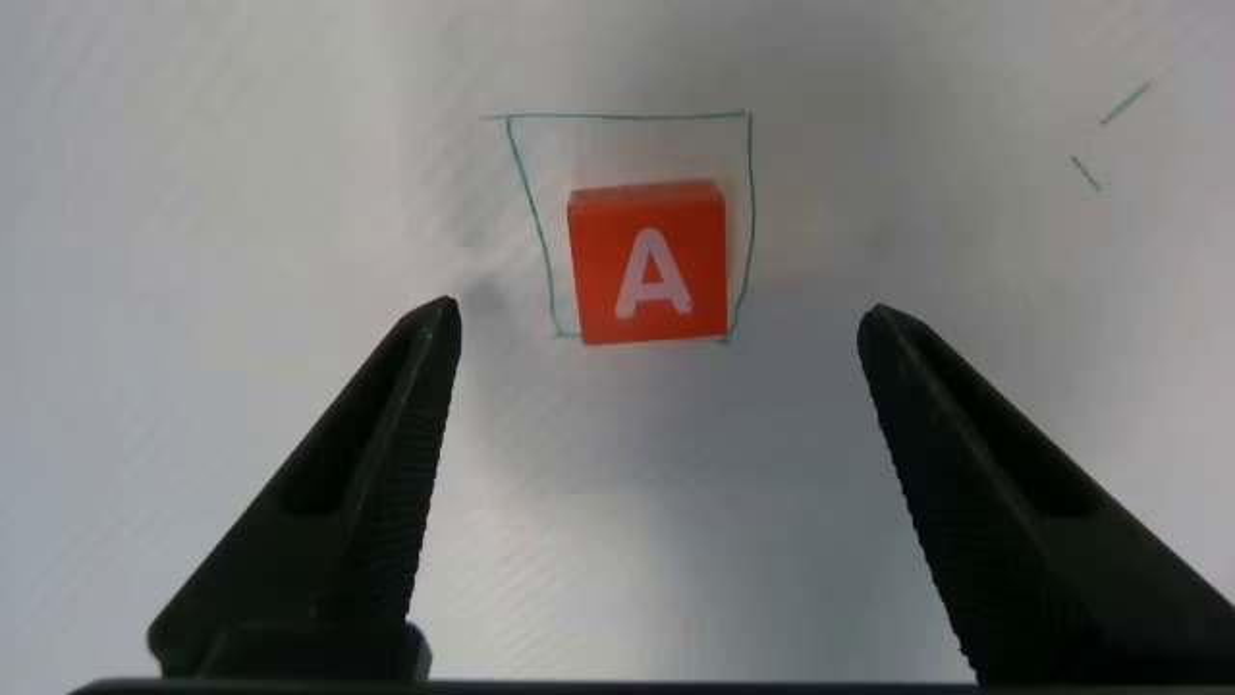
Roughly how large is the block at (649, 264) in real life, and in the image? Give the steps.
Physical size ≈ 3.1 cm
Opposite edges: (644, 183), (654, 339)
Size in the image = √((654 - 644)² + (339 - 183)²) = 156 px
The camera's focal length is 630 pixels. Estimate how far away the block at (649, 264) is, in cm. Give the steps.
Distance = focal length · physical size / size in the image = 630 · 3.1 / 156 = 12.5 cm
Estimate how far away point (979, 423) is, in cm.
9.1
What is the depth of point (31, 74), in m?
0.12
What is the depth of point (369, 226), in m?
0.13
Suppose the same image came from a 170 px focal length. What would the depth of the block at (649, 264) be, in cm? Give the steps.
Distance = focal length · physical size / size in the image = 170 · 3.1 / 156 = 3.4 cm
